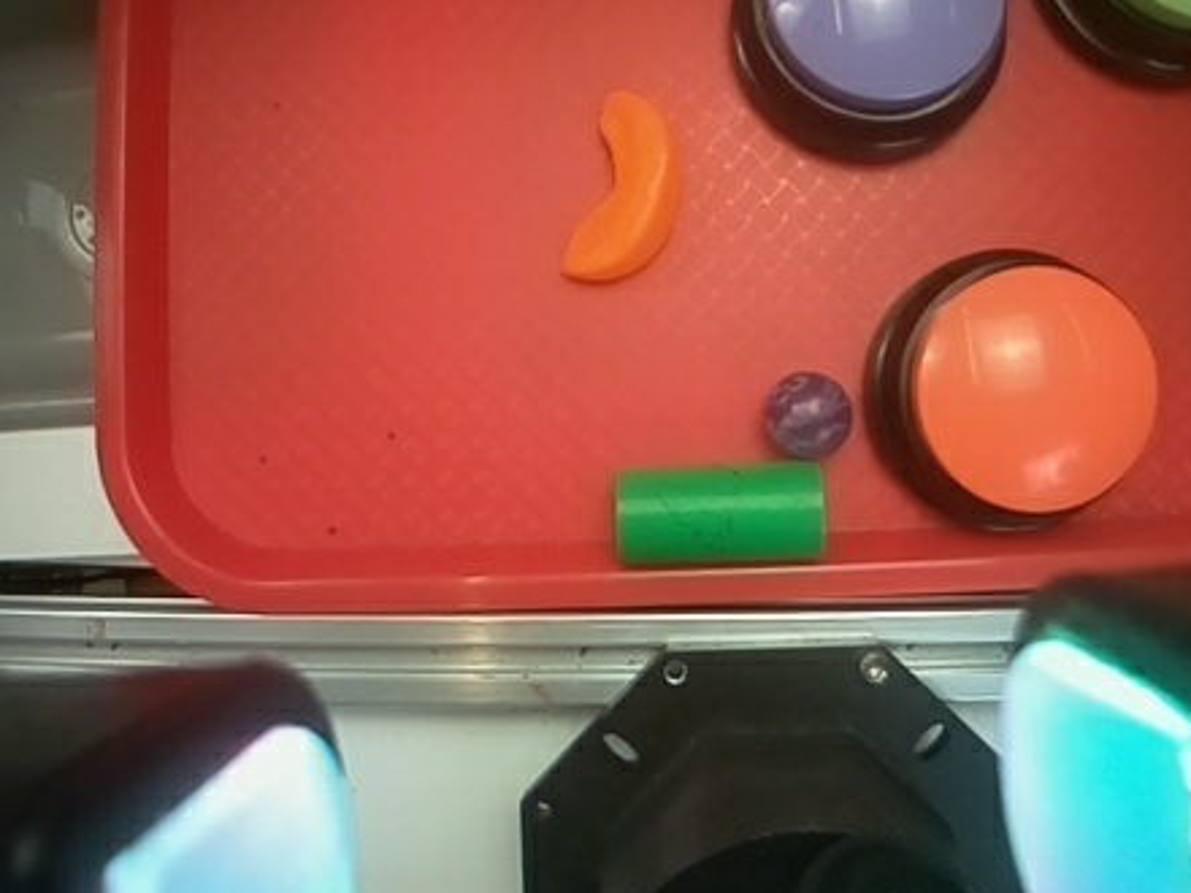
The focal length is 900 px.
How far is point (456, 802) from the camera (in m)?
0.276
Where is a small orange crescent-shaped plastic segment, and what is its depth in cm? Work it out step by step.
Location: (629, 228)
Opposite edges: (609, 279), (654, 107)
Size in the image = √((654 - 609)² + (279 - 107)²) = 178 px
Actual size ≈ 5.7 cm
Depth = focal length · actual size / size in the image = 900 · 5.7 / 178 = 28.8 cm
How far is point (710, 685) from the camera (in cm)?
26.8
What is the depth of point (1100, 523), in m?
0.288
